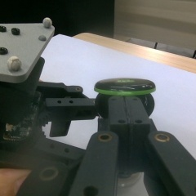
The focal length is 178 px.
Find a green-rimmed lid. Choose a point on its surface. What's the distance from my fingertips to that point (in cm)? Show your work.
Where the fingertips would meet: at (121, 108), depth: about 11.2 cm
Green-rimmed lid: at (124, 86), depth: about 11.2 cm
Ahead = object depth - fingertip depth = 11.2 - 11.2 = 0.0 cm
Right of the fingertips: about 0.2 cm
Down from the fingertips: about -1.4 cm
Straight-line distance = sqrt(ahead^2 + right^2 + down^2) = sqrt(0.0^2 + 0.2^2 + (-1.4)^2) = 1.4 cm
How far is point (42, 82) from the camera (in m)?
0.152
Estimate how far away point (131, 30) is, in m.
1.565
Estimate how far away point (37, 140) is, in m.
0.119
